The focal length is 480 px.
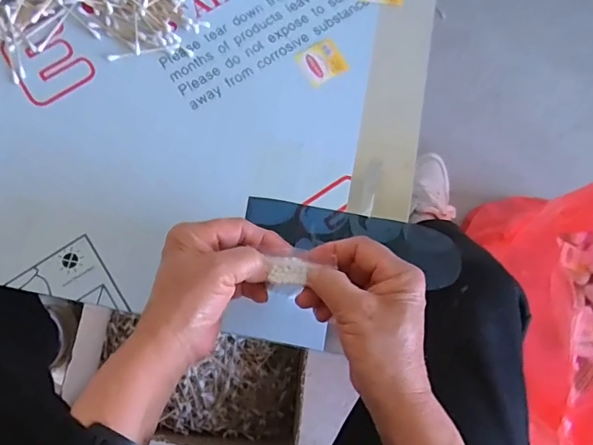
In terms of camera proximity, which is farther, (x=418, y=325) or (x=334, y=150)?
(x=334, y=150)

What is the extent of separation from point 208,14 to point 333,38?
131mm

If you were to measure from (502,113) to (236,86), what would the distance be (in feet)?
2.331

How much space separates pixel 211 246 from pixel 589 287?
0.686 metres

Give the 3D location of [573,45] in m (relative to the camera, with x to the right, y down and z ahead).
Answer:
(0.559, -0.358, 1.017)

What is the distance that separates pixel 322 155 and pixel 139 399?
0.893 feet

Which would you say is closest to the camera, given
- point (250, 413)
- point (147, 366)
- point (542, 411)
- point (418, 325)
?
point (147, 366)

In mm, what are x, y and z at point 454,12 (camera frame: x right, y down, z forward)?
(336, -450, 1055)

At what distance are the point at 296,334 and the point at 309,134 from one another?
7.44 inches

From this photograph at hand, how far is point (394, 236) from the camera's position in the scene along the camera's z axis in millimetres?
441

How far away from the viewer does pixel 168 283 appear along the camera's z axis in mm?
309

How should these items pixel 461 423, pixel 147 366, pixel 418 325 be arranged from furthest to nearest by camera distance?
1. pixel 461 423
2. pixel 418 325
3. pixel 147 366

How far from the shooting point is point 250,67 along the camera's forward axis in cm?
47.6

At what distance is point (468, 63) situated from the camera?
1023 mm

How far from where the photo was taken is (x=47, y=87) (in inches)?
18.08

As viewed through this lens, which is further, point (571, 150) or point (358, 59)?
point (571, 150)

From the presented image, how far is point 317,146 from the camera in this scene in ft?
1.515

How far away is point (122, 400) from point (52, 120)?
30.1cm

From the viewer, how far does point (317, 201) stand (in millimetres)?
446

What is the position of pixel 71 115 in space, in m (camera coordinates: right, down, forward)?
(-0.221, -0.105, 0.456)

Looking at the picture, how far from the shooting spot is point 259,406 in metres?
0.774

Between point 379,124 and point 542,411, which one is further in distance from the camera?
point 542,411

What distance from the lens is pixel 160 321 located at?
298 mm
